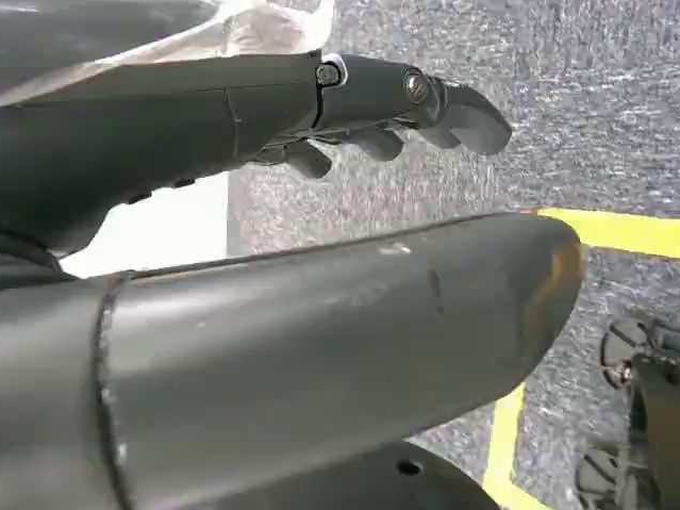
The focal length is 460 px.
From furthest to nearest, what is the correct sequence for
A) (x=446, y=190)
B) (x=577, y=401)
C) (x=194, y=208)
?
(x=194, y=208), (x=446, y=190), (x=577, y=401)

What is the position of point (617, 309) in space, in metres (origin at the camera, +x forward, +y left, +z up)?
(0.573, -0.367, -0.072)

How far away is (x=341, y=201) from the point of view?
3.587ft

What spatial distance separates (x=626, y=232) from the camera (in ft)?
1.834

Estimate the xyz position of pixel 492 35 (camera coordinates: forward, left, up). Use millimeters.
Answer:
(709, -241, 347)

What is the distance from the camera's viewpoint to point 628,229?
556mm

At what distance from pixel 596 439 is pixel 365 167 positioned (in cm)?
67.2

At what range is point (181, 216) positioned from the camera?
1656 mm

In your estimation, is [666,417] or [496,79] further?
[496,79]

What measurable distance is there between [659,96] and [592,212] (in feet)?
0.518

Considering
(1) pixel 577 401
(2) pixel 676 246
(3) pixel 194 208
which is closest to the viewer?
(2) pixel 676 246

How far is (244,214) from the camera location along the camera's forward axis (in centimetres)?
155.3

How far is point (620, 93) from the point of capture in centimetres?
55.4

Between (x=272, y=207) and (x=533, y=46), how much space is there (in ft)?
2.924

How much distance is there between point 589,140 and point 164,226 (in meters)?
1.385

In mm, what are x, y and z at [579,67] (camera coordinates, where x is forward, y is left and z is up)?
(598, -325, 255)

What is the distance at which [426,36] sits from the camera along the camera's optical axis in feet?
2.694

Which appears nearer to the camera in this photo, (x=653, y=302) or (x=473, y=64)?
(x=653, y=302)

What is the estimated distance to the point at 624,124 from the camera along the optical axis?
554mm

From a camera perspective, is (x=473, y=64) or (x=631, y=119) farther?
(x=473, y=64)

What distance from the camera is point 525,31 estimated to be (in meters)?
0.662

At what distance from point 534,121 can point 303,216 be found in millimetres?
701

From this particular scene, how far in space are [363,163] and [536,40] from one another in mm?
446
